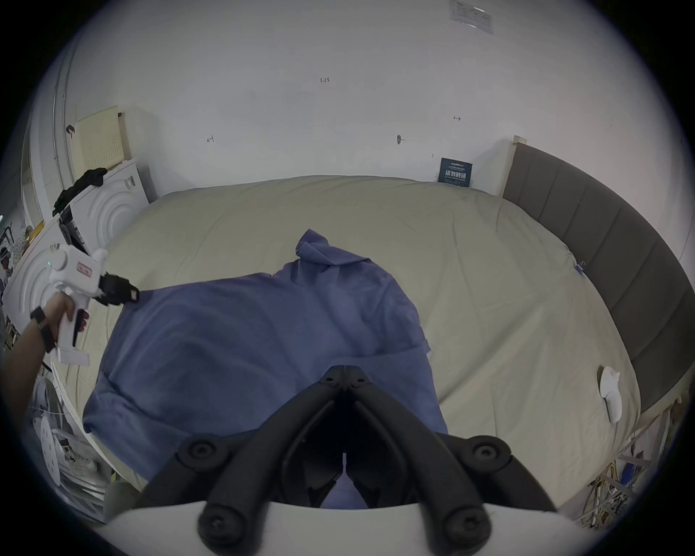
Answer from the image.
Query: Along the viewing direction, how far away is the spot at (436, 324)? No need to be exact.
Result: Approx. 297 millimetres.
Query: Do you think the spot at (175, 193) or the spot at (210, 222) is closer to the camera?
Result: The spot at (210, 222).
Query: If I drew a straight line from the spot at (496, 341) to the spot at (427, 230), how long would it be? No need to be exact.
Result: Approx. 321 millimetres.
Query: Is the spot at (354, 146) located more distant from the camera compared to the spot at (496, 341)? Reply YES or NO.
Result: YES.
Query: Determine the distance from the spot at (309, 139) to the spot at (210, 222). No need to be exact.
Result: Approx. 594 millimetres.
